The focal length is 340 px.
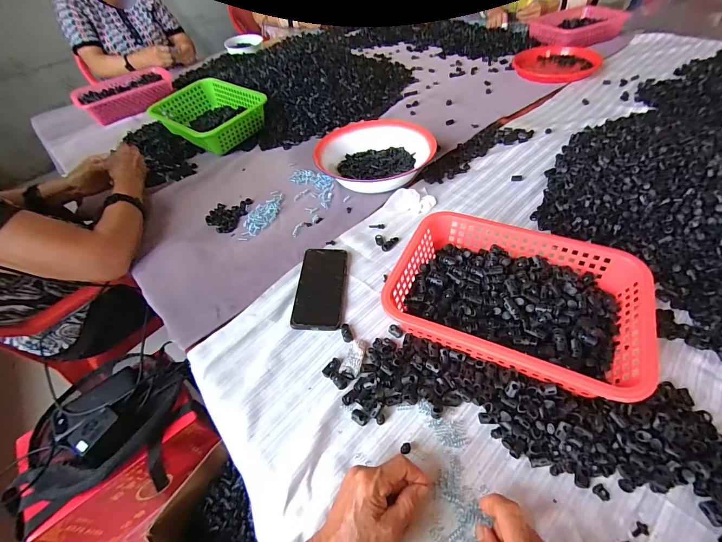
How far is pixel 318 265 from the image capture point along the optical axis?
57.2cm

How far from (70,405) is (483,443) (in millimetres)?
742

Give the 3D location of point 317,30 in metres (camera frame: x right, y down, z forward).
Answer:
(-0.197, -1.087, 1.537)

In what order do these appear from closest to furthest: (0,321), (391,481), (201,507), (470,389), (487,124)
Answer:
(391,481) → (470,389) → (0,321) → (201,507) → (487,124)

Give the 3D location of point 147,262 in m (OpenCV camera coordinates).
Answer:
(-0.387, -0.016, 0.616)

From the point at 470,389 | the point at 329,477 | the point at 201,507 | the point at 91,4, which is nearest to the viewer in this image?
the point at 329,477

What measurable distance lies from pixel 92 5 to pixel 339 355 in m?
1.747

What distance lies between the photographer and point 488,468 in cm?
36.9

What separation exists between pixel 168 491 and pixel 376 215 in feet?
2.264

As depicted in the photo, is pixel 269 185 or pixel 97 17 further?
pixel 97 17

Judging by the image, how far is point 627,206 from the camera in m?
0.541

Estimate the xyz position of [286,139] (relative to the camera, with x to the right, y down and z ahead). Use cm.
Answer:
(-19.2, -33.9, 87.7)

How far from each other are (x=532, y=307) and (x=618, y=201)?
10.79 inches

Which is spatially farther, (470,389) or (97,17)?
(97,17)

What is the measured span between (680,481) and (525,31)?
1.372 metres

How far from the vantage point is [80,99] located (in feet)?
3.394

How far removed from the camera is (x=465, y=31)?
4.076 feet

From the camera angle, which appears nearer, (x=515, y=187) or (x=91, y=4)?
(x=515, y=187)

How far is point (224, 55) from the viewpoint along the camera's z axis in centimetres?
134.6

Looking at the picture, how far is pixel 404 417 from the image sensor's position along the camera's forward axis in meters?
0.412

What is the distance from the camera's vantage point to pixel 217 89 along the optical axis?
38.45 inches

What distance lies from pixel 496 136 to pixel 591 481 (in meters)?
0.696

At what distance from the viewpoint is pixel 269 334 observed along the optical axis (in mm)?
503
